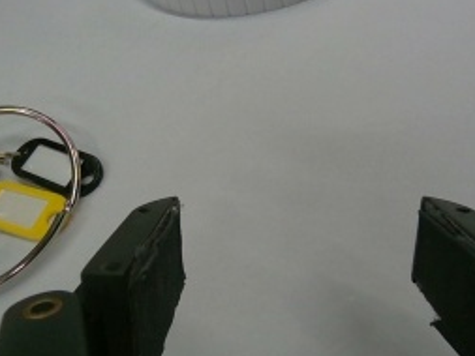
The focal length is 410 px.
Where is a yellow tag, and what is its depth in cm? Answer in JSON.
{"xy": [14, 208], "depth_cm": 17.5}
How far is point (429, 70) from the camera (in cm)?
18.5
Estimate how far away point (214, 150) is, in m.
0.18
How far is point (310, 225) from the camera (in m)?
0.15
